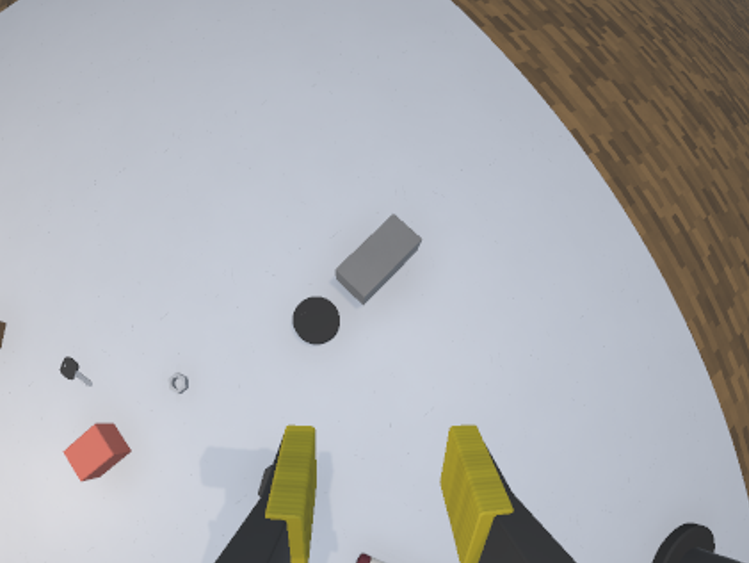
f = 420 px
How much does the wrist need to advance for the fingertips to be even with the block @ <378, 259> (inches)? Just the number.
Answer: 9.6
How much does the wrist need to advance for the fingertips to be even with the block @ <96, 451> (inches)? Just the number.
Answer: 5.9
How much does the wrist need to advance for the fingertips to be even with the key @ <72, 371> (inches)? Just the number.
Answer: 8.3
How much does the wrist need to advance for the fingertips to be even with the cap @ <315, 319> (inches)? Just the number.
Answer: 9.2
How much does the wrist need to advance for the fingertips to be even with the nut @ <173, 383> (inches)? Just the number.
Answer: 8.3
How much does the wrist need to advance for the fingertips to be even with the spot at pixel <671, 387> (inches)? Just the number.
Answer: 8.0
